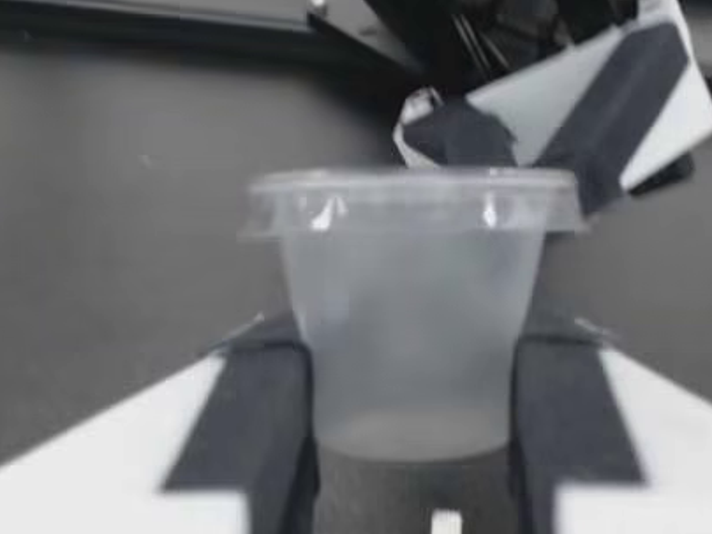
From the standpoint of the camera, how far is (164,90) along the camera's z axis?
1.975 feet

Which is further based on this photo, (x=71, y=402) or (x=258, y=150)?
(x=258, y=150)

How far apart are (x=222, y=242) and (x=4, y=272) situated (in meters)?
0.09

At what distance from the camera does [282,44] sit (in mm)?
643

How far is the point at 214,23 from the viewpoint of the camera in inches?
25.46

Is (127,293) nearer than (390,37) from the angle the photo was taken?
Yes

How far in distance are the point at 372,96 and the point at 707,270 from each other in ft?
0.71

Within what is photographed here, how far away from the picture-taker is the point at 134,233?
0.48 meters

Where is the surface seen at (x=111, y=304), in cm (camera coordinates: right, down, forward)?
(-9.3, 1.4, 43.3)

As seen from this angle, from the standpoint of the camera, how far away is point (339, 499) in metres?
0.35

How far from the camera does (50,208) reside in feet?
1.61

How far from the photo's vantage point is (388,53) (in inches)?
23.33

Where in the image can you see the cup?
(409,316)

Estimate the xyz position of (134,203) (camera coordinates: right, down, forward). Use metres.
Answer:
(-0.097, -0.028, 0.500)

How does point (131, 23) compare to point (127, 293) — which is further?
point (131, 23)

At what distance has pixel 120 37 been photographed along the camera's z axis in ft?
2.15

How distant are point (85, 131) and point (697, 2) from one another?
41.3 centimetres

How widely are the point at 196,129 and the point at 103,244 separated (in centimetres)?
11.5
